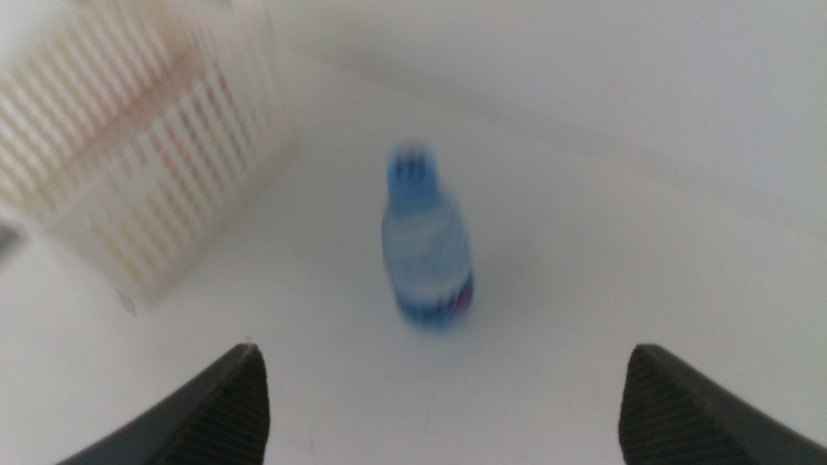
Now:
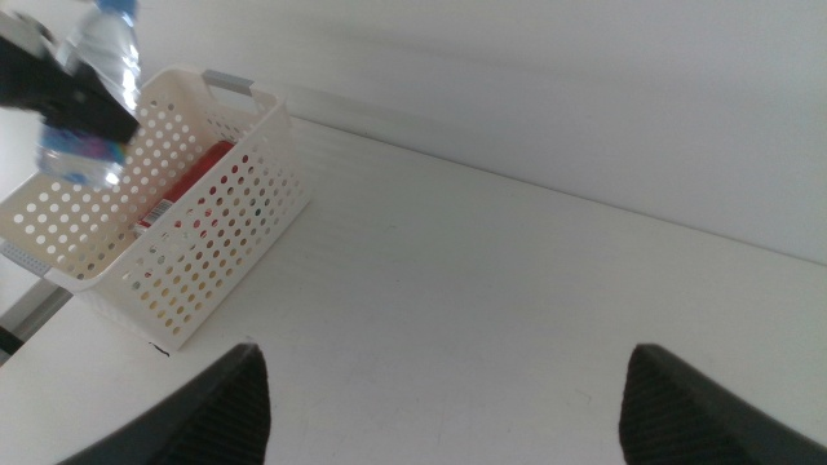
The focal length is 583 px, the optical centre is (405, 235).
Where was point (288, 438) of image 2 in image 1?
hidden
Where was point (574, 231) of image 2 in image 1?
[588, 188]
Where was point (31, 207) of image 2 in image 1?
out of view
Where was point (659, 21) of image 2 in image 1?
out of view
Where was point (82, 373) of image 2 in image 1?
[40, 326]
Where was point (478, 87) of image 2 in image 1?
[491, 20]
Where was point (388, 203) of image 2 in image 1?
[384, 151]
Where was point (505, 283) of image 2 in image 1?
[511, 243]
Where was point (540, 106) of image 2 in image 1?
[561, 44]
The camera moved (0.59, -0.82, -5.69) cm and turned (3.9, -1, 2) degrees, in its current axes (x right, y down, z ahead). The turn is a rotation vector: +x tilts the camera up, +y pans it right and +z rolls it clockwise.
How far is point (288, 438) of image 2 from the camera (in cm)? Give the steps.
Same point in image 1: hidden, so can't triangulate
Depth ≈ 50.6 cm
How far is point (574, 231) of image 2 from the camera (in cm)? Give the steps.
Same point in image 1: (588, 188)
Lens distortion: small
Corrected for the turn = (588, 188) rotated by (-3.9, 1, -2) degrees = (598, 221)
Disparity in x = 598 - 574 = 24 px
Pixels from centre = 598 - 405 = 193 px
Depth = (focal length · move right - pixels from centre · move ahead) / disparity = (583 · 0.59 - 193 · (-5.69)) / 24 = (343.97 - (-1098.17)) / 24 = 1442.14 / 24 = 60.1 cm
